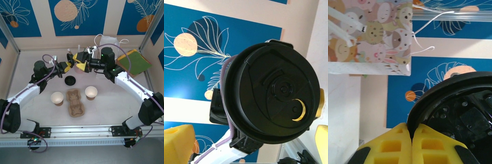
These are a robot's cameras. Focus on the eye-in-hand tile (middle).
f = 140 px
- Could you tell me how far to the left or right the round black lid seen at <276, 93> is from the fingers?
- Just about 1.6 cm right.
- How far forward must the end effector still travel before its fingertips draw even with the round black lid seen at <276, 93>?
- About 1.9 cm along the axis.
